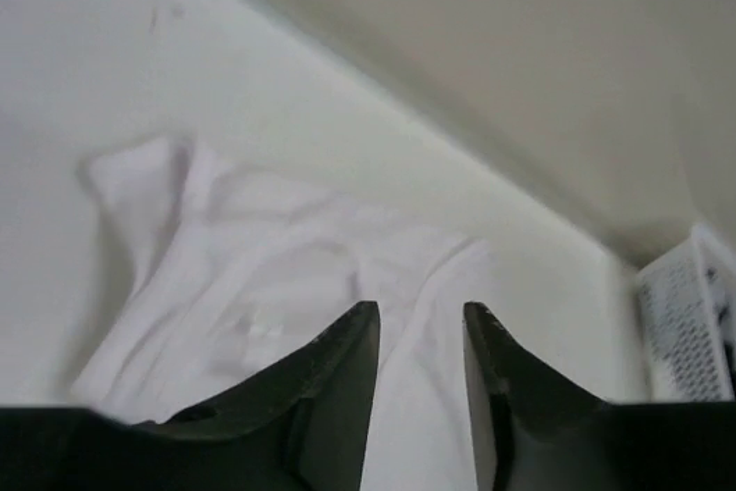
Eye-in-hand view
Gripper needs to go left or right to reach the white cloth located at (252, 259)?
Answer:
left
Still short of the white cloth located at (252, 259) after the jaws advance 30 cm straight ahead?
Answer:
no
